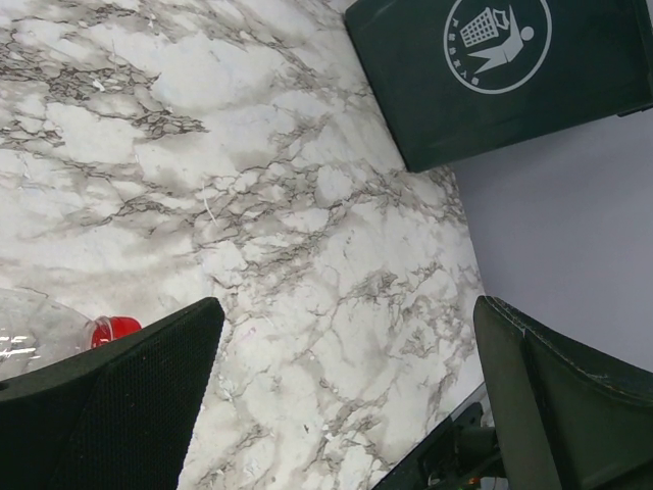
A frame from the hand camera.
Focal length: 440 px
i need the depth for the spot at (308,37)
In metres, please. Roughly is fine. Approximately 0.56 metres
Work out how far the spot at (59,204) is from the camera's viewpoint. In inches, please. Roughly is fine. Approximately 12 inches
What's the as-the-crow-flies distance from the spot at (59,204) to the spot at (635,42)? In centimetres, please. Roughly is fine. Approximately 56 centimetres
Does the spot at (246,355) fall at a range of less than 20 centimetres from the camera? No
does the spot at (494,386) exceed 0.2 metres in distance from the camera No
